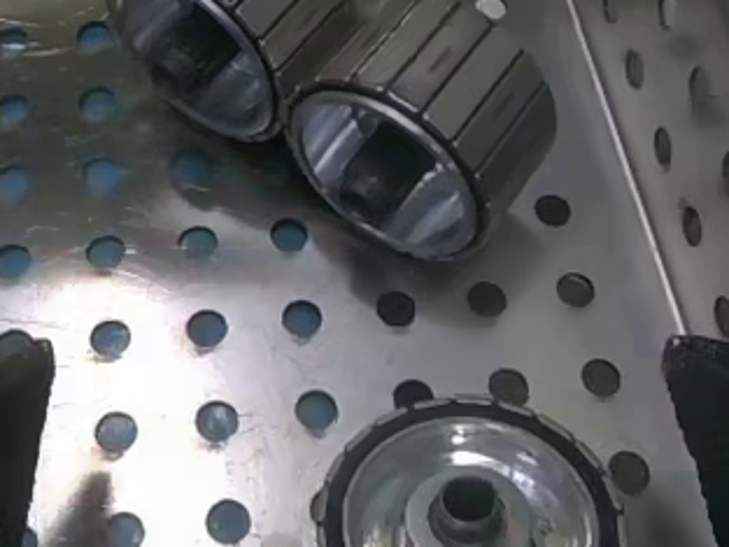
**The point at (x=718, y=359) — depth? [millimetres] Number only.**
96

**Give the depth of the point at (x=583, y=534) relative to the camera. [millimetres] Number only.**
107

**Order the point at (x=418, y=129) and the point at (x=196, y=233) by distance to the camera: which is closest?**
point at (x=418, y=129)

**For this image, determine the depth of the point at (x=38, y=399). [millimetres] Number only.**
93

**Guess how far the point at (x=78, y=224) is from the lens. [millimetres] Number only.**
143

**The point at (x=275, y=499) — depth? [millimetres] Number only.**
127

